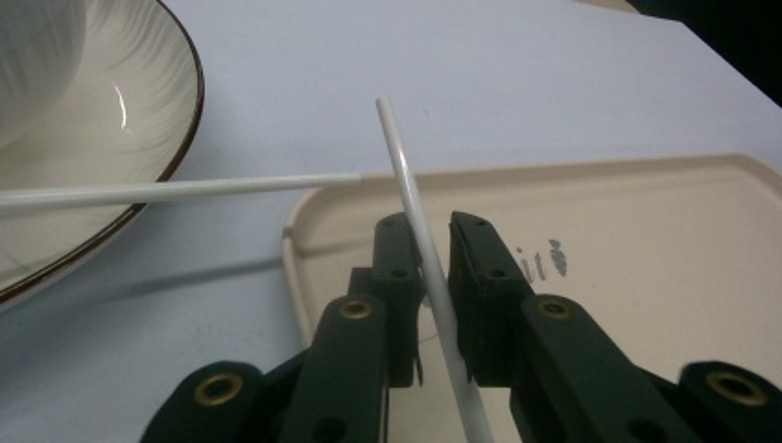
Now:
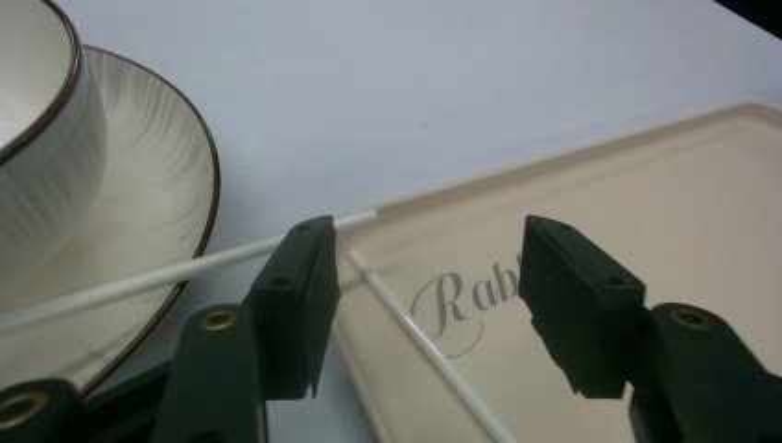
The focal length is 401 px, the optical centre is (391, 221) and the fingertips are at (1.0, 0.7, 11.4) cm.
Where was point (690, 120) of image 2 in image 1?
[683, 159]
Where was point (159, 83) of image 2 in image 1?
[156, 6]
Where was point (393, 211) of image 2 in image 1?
[378, 185]
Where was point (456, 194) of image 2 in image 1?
[444, 181]
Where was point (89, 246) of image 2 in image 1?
[42, 156]
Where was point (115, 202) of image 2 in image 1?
[83, 119]
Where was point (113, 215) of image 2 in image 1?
[78, 131]
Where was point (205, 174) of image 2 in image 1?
[187, 105]
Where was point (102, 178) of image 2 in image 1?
[69, 79]
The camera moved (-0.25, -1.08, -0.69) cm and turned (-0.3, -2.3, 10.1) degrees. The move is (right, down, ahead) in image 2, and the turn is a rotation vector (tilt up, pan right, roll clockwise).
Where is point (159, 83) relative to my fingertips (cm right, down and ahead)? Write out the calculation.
Same point in image 1: (156, 6)
Lens distortion: small
Corrected for the turn = (156, 6) rotated by (0.3, 2.3, -10.1) degrees = (143, 51)
Shift in y = 51 - 83 = -32 px
Pixels from centre = 51 - 221 = -170 px
Depth = (focal length * move down - pixels from centre * move ahead) / shift = (401 * (-1.08) - (-170) * (-0.69)) / (-32) = (-433.08 - 117.3) / (-32) = -550.38 / (-32) = 17.2 cm
Right of the camera = (x - centre x) * depth / focal length = (159 - 391) * 17.2 / 401 = -10.0 cm
Down from the camera = (y - centre y) * depth / focal length = (83 - 221) * 17.2 / 401 = -5.9 cm
Offset = (right, down, depth) - fingertips = (-10.0, -5.9, 17.2) - (1.0, 0.7, 11.4) = (-11.0, -6.6, 5.8) cm
Would closing now pinch that exact spot? no
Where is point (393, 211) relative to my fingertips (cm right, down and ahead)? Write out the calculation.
Same point in image 1: (378, 185)
Lens distortion: small
Corrected for the turn = (378, 185) rotated by (0.3, 2.3, -10.1) degrees = (388, 184)
Shift in y = 184 - 211 = -27 px
Pixels from centre = 184 - 221 = -37 px
Depth = (focal length * move down - pixels from centre * move ahead) / shift = (401 * (-1.08) - (-37) * (-0.69)) / (-27) = (-433.08 - 25.53) / (-27) = -458.61 / (-27) = 17.0 cm
Right of the camera = (x - centre x) * depth / focal length = (393 - 391) * 17.0 / 401 = 0.1 cm
Down from the camera = (y - centre y) * depth / focal length = (211 - 221) * 17.0 / 401 = -0.4 cm
Offset = (right, down, depth) - fingertips = (0.1, -0.4, 17.0) - (1.0, 0.7, 11.4) = (-0.9, -1.1, 5.6) cm
Would closing now pinch that exact spot? no
